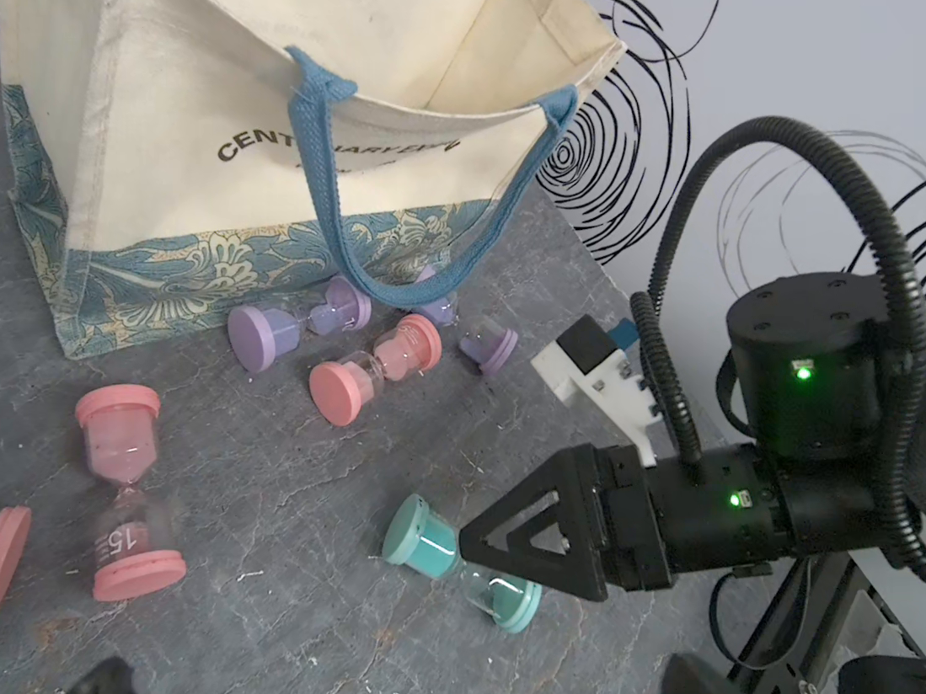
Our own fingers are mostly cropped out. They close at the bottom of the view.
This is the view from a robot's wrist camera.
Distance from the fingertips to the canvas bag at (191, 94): 24 cm.
